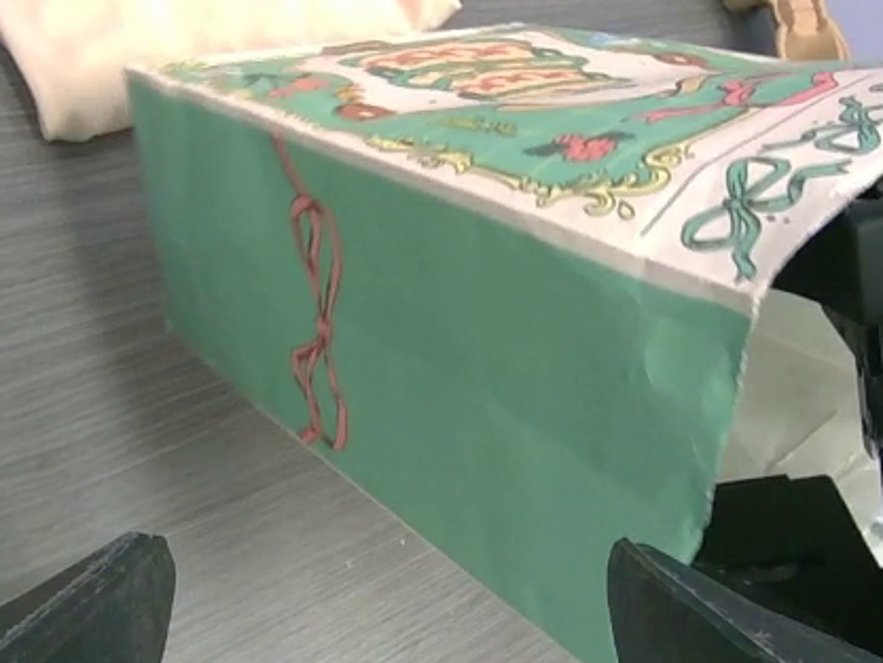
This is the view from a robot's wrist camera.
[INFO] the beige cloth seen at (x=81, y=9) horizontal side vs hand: left
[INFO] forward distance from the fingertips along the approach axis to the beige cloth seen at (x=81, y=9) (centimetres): 30.2
